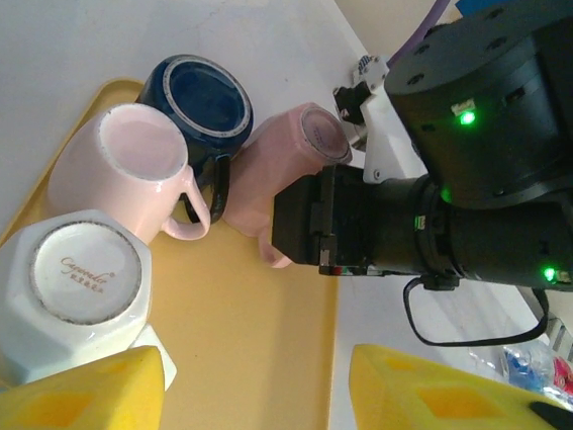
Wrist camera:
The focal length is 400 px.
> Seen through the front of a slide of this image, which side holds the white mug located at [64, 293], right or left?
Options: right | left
left
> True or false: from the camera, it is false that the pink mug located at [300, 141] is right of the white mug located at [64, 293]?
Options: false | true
false
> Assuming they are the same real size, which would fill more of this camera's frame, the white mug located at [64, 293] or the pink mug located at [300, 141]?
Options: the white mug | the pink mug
the white mug
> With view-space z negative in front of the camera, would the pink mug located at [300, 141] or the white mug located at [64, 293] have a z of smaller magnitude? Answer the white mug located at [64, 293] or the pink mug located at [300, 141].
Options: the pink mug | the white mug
the white mug
